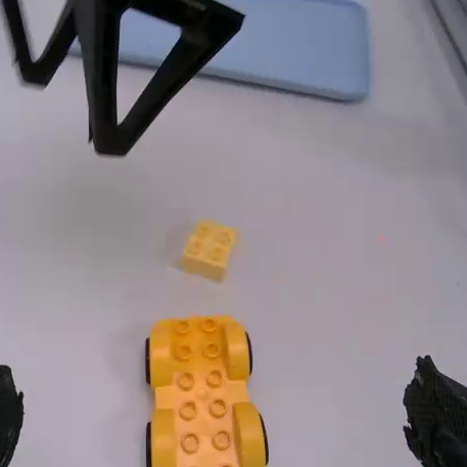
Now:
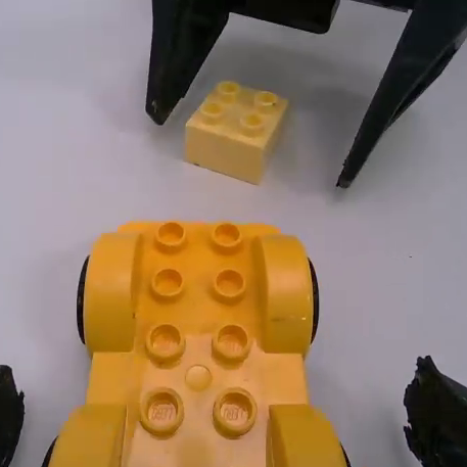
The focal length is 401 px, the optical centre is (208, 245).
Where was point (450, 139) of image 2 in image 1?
[333, 241]
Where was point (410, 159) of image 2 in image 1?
[309, 258]
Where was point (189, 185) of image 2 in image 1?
[184, 285]
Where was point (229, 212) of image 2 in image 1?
[208, 301]
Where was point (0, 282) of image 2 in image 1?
[92, 352]
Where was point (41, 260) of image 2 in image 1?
[111, 338]
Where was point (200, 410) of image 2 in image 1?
[204, 407]
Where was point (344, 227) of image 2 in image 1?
[270, 306]
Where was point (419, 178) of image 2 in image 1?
[313, 270]
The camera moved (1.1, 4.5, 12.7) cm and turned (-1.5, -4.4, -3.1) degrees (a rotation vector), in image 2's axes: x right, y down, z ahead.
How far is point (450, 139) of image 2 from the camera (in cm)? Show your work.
Same point in image 1: (333, 241)
Lens distortion: small
With the camera's turn undone = (333, 241) rotated by (1.5, 4.4, 3.1) degrees = (368, 238)
Parallax in y = 238 − 139 = 99 px
Pixels from centre = 238 − 245 = -7 px
Depth = (focal length × move down − pixels from centre × move ahead) ÷ parallax = (401 × 4.5 − (-7) × 12.7) ÷ 99 = (1804.5 − (-88.9)) ÷ 99 = 1893.4 ÷ 99 = 19.1 cm
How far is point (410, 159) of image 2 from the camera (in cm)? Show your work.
Same point in image 1: (309, 258)
Lens distortion: small
With the camera's turn undone = (309, 258) rotated by (1.5, 4.4, 3.1) degrees = (342, 254)
Parallax in y = 254 − 159 = 95 px
Pixels from centre = 254 − 245 = 9 px
Depth = (focal length × move down − pixels from centre × move ahead) ÷ parallax = (401 × 4.5 − 9 × 12.7) ÷ 95 = (1804.5 − 114.3) ÷ 95 = 1690.2 ÷ 95 = 17.8 cm
